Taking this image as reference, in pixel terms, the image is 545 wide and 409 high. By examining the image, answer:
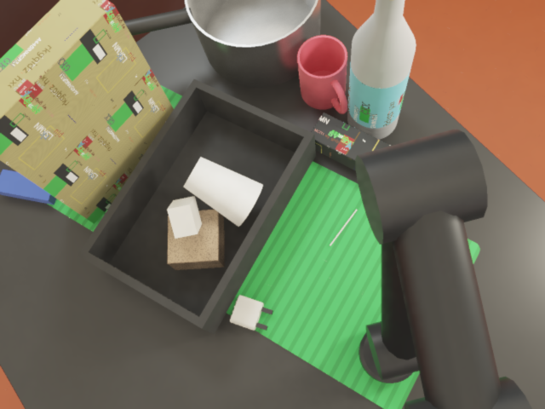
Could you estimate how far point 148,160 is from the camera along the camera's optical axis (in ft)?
2.475

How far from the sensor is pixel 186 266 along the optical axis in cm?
75.2

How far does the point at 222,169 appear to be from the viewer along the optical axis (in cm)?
72.2

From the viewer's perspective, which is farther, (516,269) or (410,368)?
(516,269)

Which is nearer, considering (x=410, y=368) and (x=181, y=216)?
(x=410, y=368)

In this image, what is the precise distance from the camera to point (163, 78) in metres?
0.882

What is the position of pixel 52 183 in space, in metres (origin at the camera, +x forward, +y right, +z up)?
(0.674, -0.277, 0.026)

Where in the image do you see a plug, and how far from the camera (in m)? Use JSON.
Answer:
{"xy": [249, 313], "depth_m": 0.729}

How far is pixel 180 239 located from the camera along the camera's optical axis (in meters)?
0.740

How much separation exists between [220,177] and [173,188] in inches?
5.24

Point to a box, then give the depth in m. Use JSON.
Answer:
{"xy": [198, 245], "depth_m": 0.734}

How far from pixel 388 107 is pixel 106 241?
0.429 metres

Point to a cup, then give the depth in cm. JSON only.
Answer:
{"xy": [223, 190], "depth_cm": 70.8}

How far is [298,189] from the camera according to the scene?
0.795 m

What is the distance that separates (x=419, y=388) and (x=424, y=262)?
0.452 m

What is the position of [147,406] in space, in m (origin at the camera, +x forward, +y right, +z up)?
(0.721, -0.168, -0.271)

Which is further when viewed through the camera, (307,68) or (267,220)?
(307,68)

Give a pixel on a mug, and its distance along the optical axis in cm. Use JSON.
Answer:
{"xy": [324, 63], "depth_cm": 83.3}

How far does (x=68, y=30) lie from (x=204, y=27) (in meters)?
0.350

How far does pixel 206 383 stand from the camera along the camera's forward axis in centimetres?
72.2

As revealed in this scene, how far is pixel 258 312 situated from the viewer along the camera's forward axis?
2.389 ft
